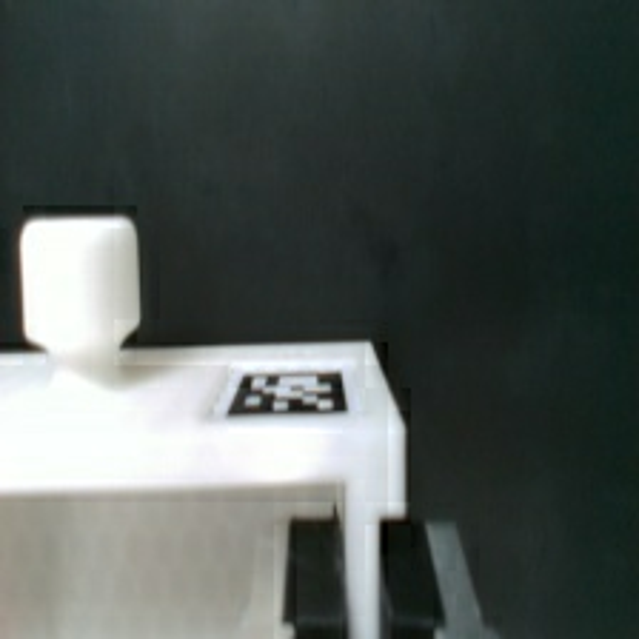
- viewer distance to pixel 415,477: 11 cm
- d_depth(pixel 577,27, pixel 112,335): 3 cm
- pixel 415,477 → pixel 395,89 length: 5 cm
- camera range to pixel 463,497: 11 cm
- pixel 218,255 camera depth: 11 cm
- pixel 509,206 z-depth: 11 cm
- Distance (pixel 112,335, pixel 509,206): 9 cm
- distance between pixel 463,497 and pixel 577,27: 7 cm
